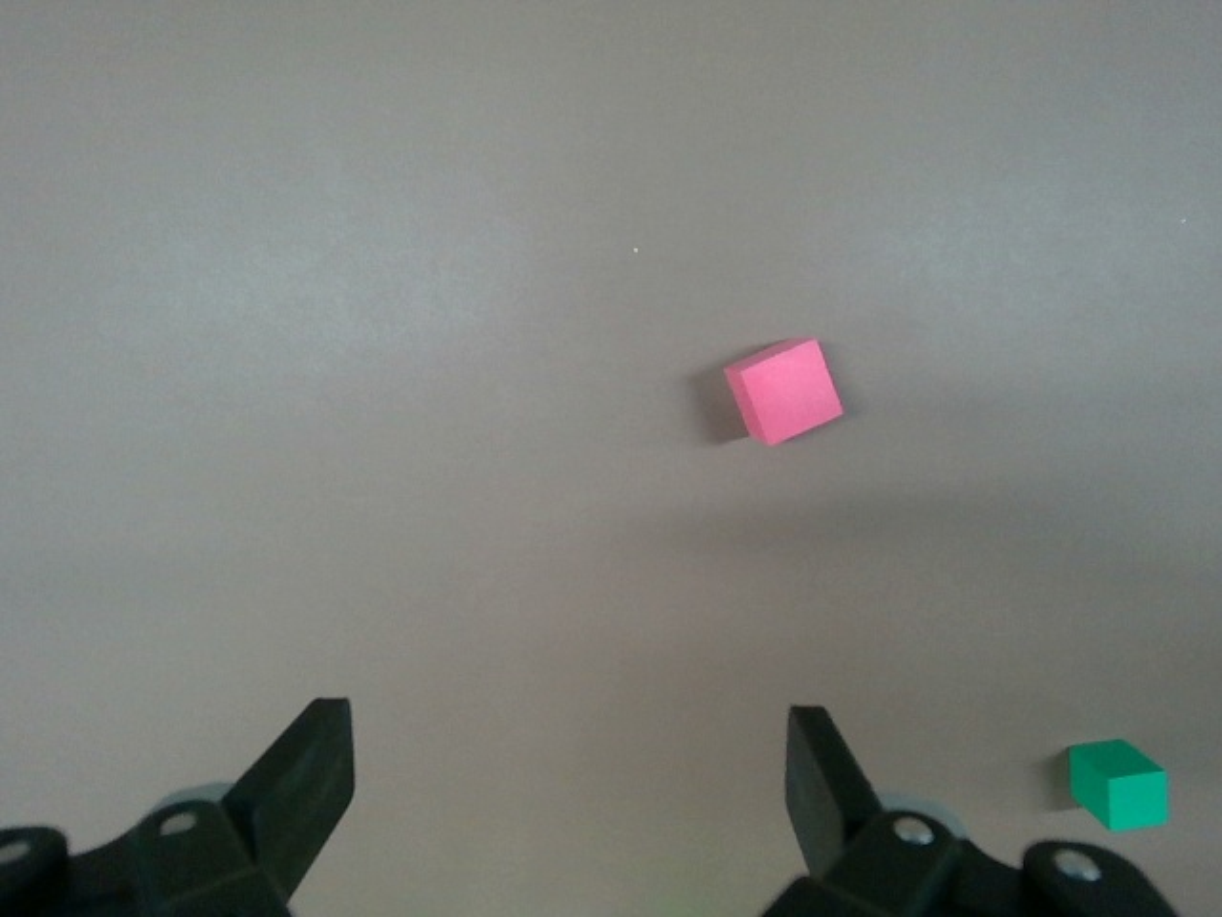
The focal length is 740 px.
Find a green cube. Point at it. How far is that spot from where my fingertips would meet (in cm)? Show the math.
Where the fingertips would meet: pixel (570, 746), depth: about 16.4 cm
Green cube: pixel (1117, 782), depth: about 60.4 cm
Ahead = object depth - fingertip depth = 60.4 - 16.4 = 44.0 cm
Right of the fingertips: about 42.3 cm
Down from the fingertips: about 19.8 cm
Distance = sqrt(ahead^2 + right^2 + down^2) = sqrt(44.0^2 + 42.3^2 + 19.8^2) = 64.2 cm
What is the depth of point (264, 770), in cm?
11.8
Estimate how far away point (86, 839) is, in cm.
63.0
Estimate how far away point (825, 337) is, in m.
0.58
